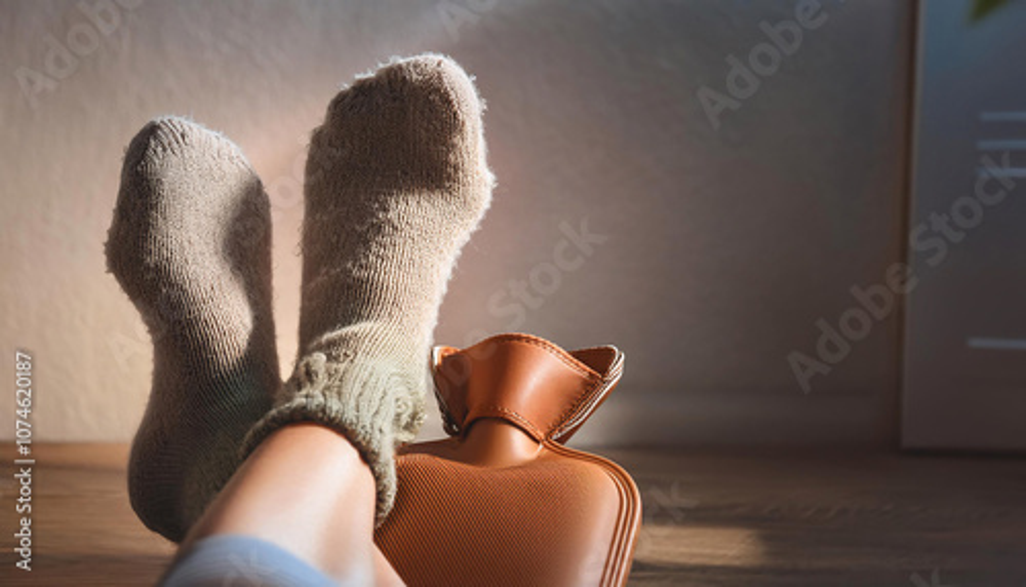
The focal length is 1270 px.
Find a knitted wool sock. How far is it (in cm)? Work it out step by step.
Pixel: (384, 253)
Edge pixels: (380, 520), (421, 56)
Apparent span = √((421 - 380)² + (520 - 56)²) = 466 px
Actual span ≈ 27.0 cm
Distance = focal length · actual span / apparent span = 1270 · 27.0 / 466 = 73.6 cm
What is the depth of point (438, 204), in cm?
76.2
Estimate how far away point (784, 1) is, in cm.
98.3
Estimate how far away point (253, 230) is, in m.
0.724
